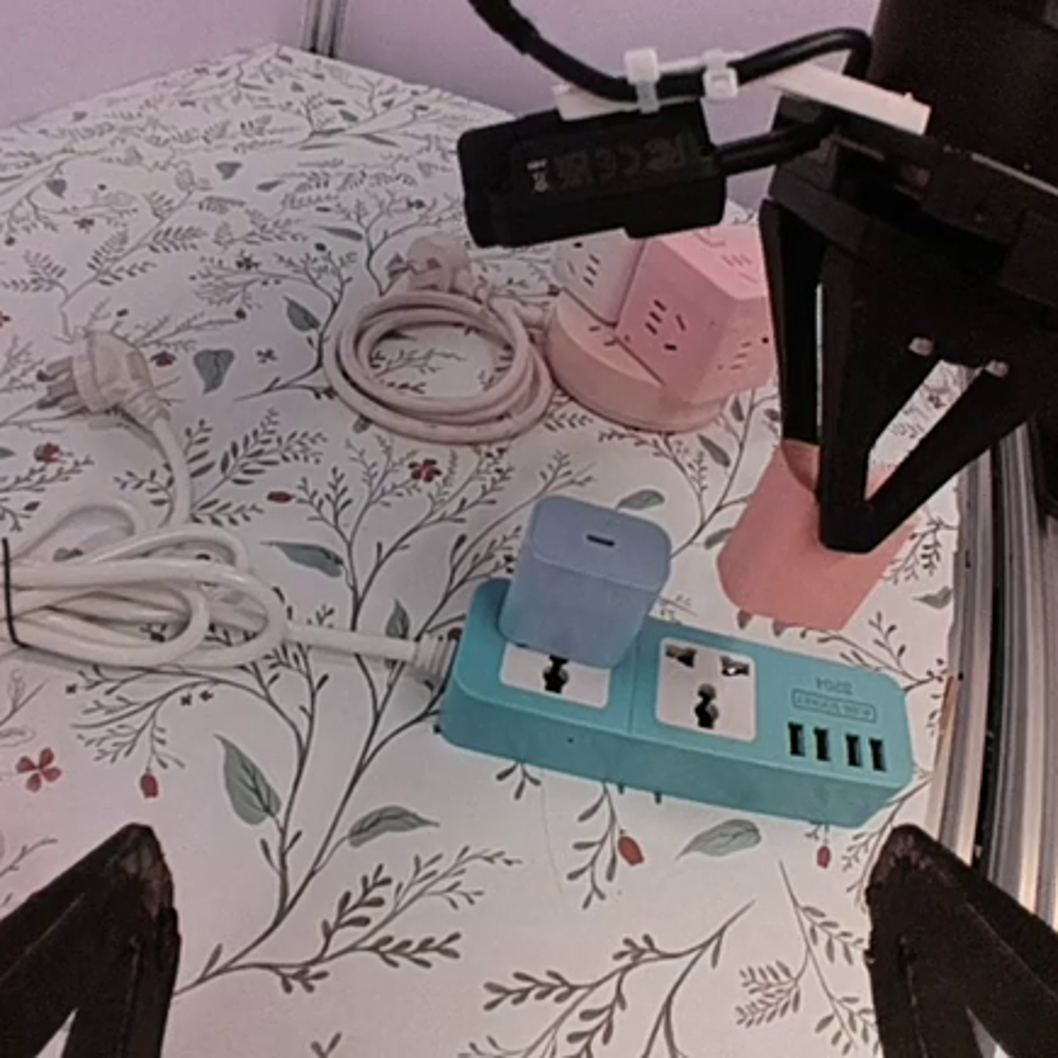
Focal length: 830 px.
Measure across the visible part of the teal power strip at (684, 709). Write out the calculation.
Actual size ≈ 5.5 cm
Edge pixels: (663, 794), (703, 633)
Size in the image = √((703 − 663)² + (794 − 633)²) = 166 px
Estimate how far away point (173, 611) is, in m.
0.256
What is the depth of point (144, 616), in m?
0.254
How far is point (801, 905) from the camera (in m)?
0.233
